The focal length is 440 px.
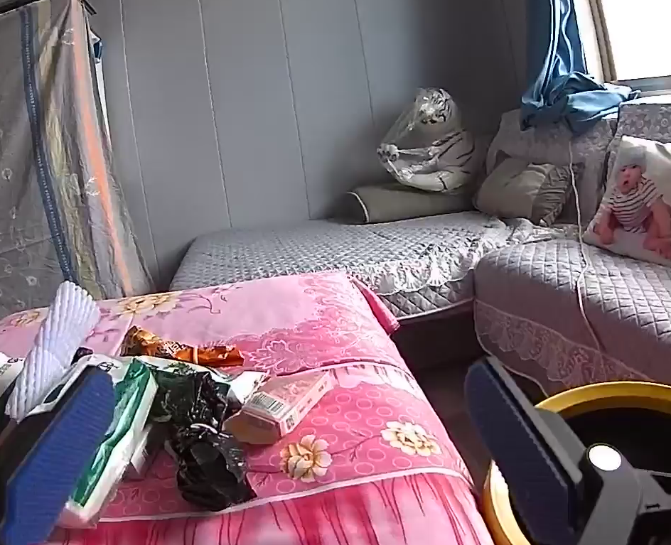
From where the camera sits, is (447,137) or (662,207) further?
(447,137)

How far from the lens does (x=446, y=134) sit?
78.88 inches

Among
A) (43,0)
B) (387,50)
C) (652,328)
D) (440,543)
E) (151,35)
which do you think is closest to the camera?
(440,543)

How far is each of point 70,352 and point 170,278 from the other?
1.779m

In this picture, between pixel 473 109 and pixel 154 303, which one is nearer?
pixel 154 303

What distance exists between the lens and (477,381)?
10.3cm

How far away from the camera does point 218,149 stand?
6.584ft

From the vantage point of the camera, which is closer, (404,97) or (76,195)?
(76,195)

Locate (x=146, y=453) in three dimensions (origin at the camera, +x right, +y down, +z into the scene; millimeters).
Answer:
(-153, 154, 318)

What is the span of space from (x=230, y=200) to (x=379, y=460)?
1917 millimetres

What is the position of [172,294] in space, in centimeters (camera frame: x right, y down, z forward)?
(-30.4, 4.4, 77.9)

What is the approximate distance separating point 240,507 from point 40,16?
181.0cm

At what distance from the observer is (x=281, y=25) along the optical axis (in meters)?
1.928

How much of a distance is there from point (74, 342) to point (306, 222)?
5.845ft

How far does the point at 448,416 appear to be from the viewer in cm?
123.6

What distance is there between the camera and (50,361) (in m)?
0.336

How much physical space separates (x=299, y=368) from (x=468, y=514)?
26.1 cm

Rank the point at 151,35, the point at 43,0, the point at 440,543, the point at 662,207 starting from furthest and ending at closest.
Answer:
the point at 151,35
the point at 43,0
the point at 662,207
the point at 440,543

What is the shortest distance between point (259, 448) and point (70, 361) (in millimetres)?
211

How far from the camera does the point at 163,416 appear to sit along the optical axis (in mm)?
339

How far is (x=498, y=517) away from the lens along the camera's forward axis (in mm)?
269

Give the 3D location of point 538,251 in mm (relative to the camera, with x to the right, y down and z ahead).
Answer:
(608, -53, 1206)

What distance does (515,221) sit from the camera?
5.276 feet
